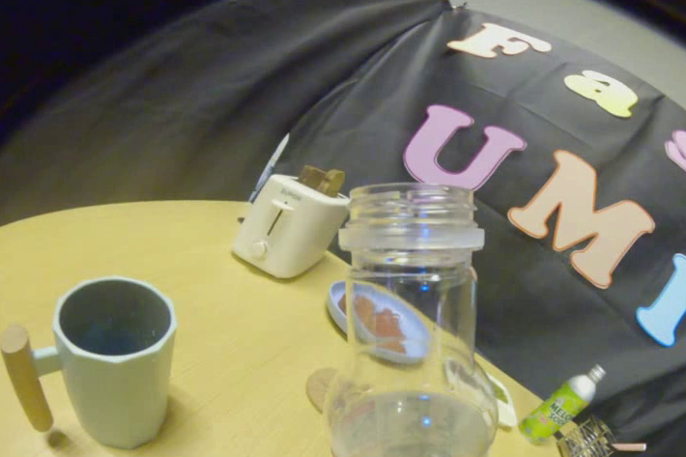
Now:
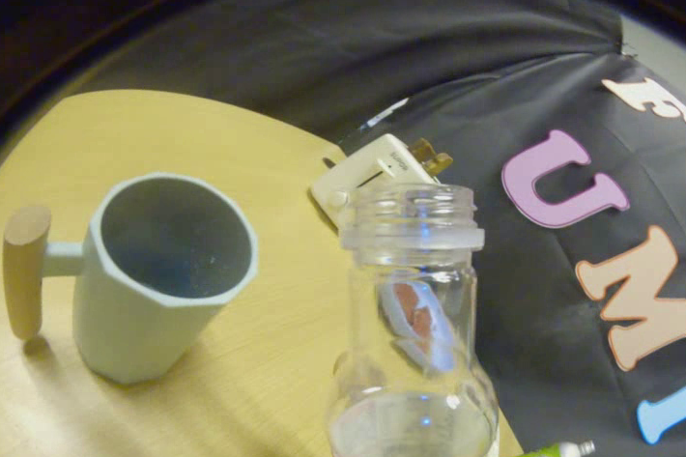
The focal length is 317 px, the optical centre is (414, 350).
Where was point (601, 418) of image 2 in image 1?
[608, 341]
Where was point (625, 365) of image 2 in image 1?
[602, 283]
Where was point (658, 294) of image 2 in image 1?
[595, 207]
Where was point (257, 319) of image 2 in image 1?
[222, 368]
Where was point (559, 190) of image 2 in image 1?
[461, 157]
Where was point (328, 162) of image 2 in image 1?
[241, 220]
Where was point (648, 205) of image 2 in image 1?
[543, 135]
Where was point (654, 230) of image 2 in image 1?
[560, 154]
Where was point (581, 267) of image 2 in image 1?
[513, 214]
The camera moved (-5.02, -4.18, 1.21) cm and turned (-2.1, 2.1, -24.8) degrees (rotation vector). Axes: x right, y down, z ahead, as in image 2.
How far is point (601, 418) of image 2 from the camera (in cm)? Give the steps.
In image 1: (608, 341)
Lens distortion: too large to triangulate
Estimated depth ≈ 76.4 cm
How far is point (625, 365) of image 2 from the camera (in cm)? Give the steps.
In image 1: (602, 283)
Lens distortion: too large to triangulate
Estimated depth ≈ 70.9 cm
